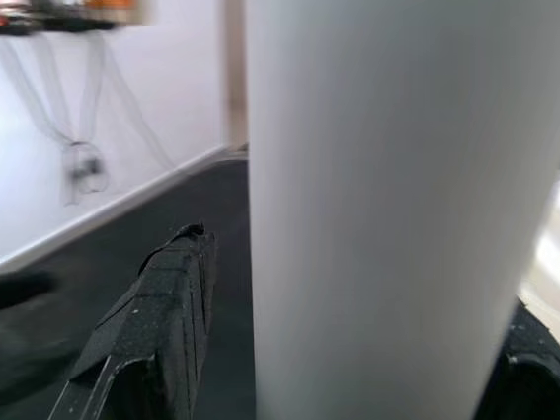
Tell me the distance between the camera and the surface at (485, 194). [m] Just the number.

0.043

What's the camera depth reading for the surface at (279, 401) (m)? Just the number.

0.065

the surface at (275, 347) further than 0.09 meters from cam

no

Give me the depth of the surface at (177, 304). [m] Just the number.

0.068

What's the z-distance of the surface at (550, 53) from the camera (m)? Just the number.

0.037

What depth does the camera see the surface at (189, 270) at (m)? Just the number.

0.077

